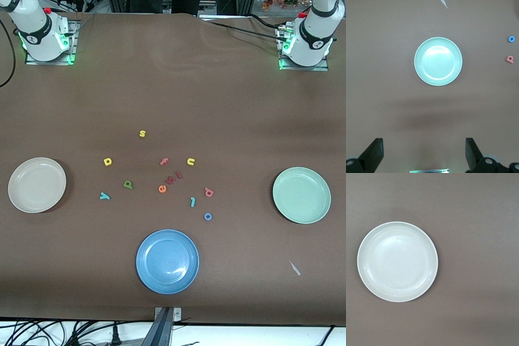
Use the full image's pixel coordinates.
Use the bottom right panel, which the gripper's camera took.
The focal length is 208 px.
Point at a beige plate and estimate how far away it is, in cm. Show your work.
Location: (398, 262)
Edges: (356, 262), (438, 262)
Apparent size = 438 - 356 = 82 px
Actual size ≈ 20.0 cm
Depth = focal length · actual size / apparent size = 208 · 20.0 / 82 = 50.7 cm
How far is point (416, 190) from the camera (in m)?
0.495
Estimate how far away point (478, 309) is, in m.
0.559
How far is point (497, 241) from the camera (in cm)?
52.1
